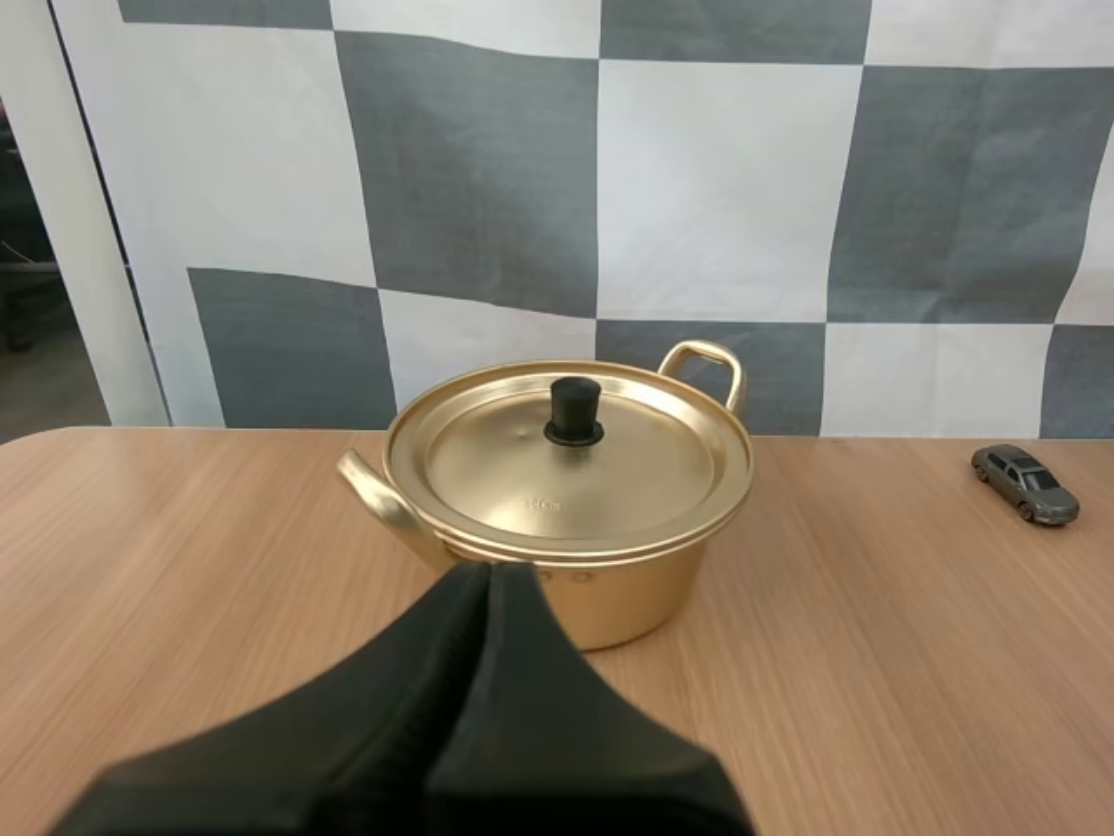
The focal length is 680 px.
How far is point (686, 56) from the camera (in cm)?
41.1
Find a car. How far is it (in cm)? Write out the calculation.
Position in the image: (1026, 485)
Edge pixels: (985, 448), (1068, 523)
Apparent size = √((1068 - 985)² + (523 - 448)²) = 112 px
Actual size ≈ 6.1 cm
Depth = focal length · actual size / apparent size = 680 · 6.1 / 112 = 37.0 cm
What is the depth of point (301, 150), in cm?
43.6
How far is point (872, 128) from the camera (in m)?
0.42
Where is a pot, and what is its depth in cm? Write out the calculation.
Position in the image: (575, 521)
Edge pixels: (389, 527), (750, 482)
Apparent size = √((750 - 389)² + (527 - 482)²) = 364 px
Actual size ≈ 14.9 cm
Depth = focal length · actual size / apparent size = 680 · 14.9 / 364 = 27.8 cm
